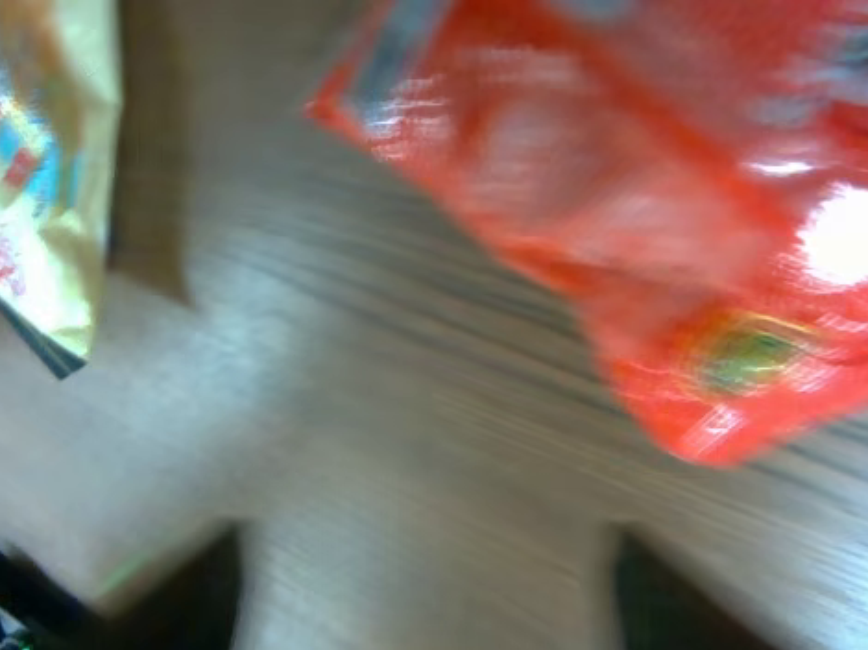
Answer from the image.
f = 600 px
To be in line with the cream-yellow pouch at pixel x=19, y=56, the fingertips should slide 0.15 m to the left.
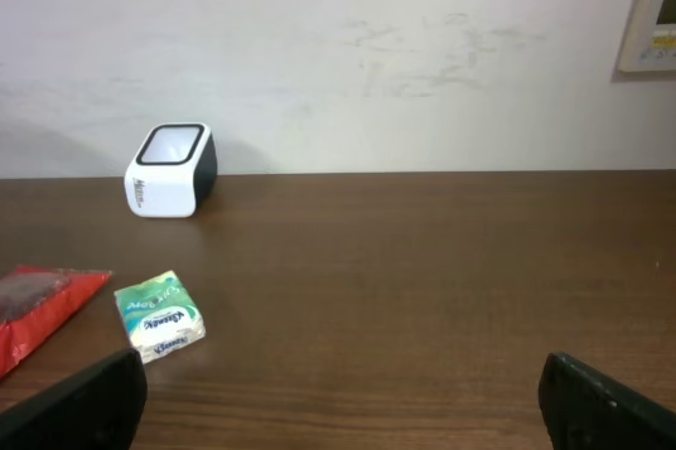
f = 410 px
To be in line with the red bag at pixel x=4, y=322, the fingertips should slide 0.26 m to the left.
